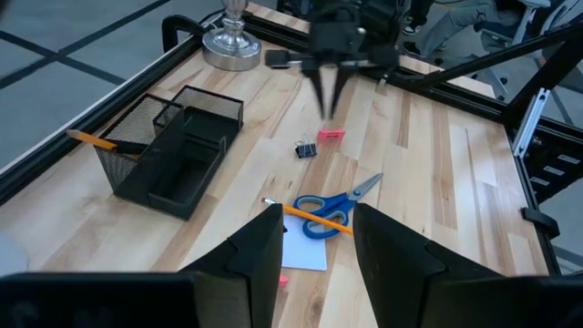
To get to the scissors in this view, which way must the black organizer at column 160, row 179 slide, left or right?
Right.
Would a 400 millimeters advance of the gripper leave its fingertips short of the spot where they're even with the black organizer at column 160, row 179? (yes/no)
No.
